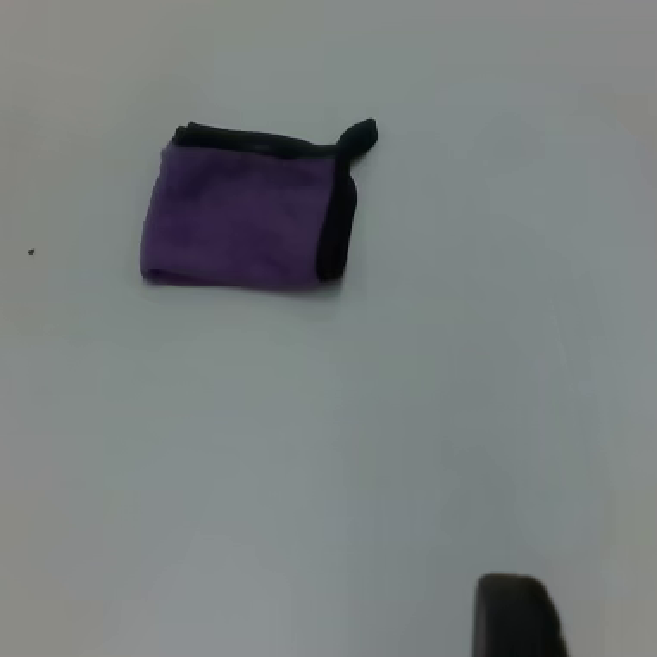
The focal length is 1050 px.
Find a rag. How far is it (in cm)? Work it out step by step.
Pixel: (242, 223)
Endpoints: (149, 206), (356, 206)
Size in the image = 356 − 149 = 207 px
Real size ≈ 11.5 cm
Distance from the camera = focal length × real size / size in the image = 1050 × 11.5 / 207 = 58.3 cm
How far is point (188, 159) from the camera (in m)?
0.592
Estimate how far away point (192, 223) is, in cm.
57.6
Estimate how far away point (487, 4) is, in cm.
67.1
